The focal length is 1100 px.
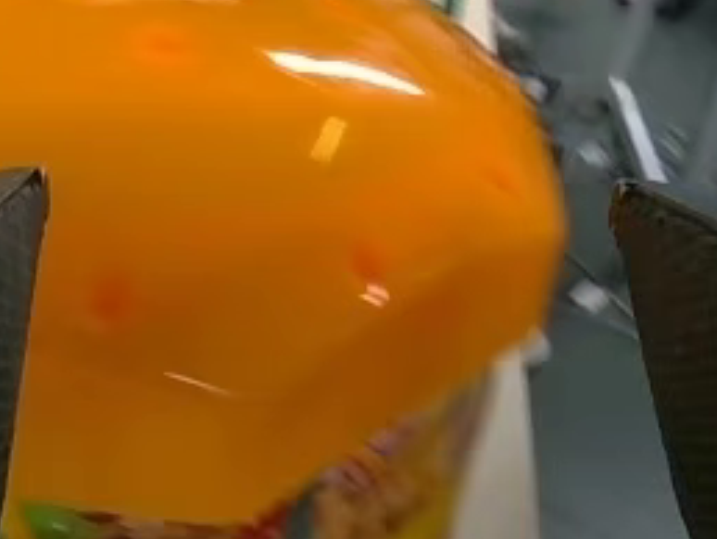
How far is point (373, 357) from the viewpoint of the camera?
0.411ft

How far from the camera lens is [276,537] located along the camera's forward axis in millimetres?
132

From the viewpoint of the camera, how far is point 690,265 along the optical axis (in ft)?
0.31

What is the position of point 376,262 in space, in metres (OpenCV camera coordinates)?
(0.002, -0.001, 0.122)

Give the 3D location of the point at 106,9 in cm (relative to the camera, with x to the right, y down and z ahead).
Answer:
(-3.0, -3.1, 12.5)

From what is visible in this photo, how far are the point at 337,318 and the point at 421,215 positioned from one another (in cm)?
1.6

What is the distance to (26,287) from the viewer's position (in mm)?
98

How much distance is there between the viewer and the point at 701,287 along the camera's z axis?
0.300 feet

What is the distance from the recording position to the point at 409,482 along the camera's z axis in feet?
0.47

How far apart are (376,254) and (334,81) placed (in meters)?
0.02

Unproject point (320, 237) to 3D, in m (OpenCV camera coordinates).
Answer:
(-0.004, -0.004, 0.119)

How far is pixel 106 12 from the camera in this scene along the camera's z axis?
125 mm

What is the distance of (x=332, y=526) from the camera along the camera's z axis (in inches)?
5.39

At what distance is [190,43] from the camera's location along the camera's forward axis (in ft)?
0.41
